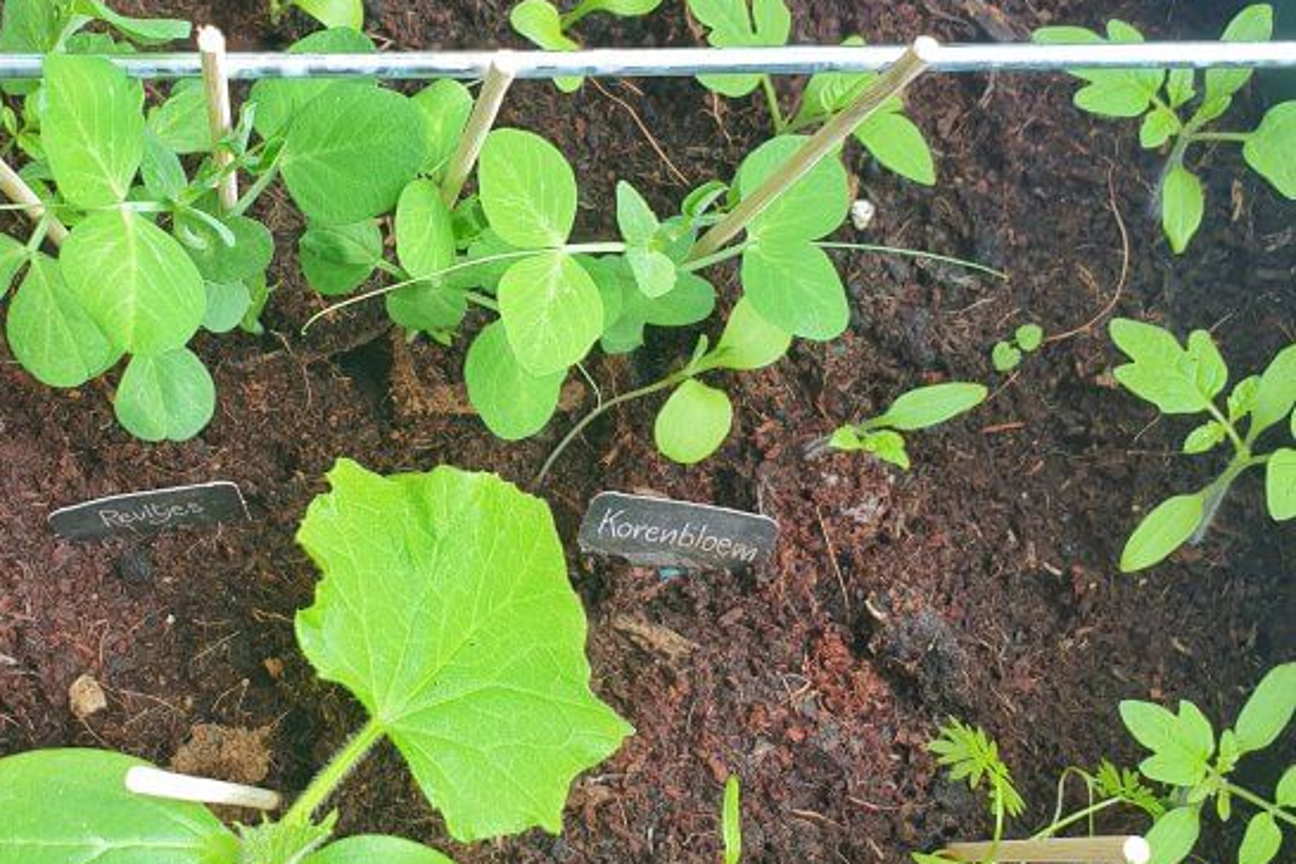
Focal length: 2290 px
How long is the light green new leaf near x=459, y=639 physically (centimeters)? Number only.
6.3
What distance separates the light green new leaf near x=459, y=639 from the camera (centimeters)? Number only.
34.1
